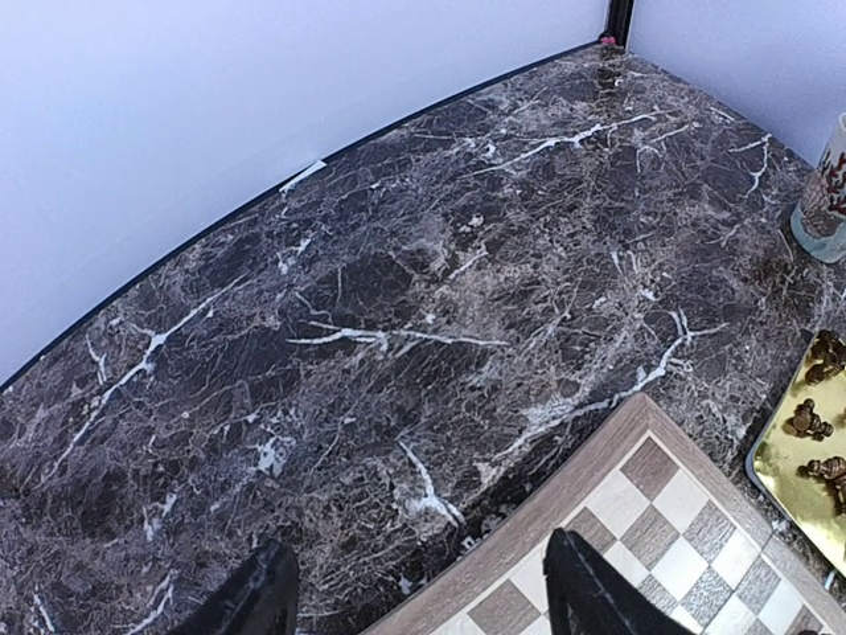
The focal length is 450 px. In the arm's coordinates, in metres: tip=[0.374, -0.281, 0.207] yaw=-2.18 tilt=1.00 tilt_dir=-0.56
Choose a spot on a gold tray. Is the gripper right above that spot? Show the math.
Gold tray: pixel (780, 455)
Where the gripper would land: (441, 573)
Gap right in the picture ≈ 0.263 m
Gap up in the picture ≈ 0.047 m
Picture right, in the arm's axes = (cos(yaw), sin(yaw)) = (cos(-2.18), sin(-2.18)) = (-0.572, -0.820)
Picture up, in the arm's axes = (-sin(yaw), cos(yaw)) = (0.820, -0.572)
Move = gap right · picture right + gap up · picture up = 0.263 · (-0.572, -0.820) + 0.047 · (0.820, -0.572) = (-0.112, -0.243) m
New position = tip + move = (0.374, -0.281) + (-0.112, -0.243) = (0.262, -0.524) m
Distance to move = √((-0.112)² + (-0.243)²) = 0.268 m
Lined up (within 0.02 m)? 0.268 ≥ 0.02, so no
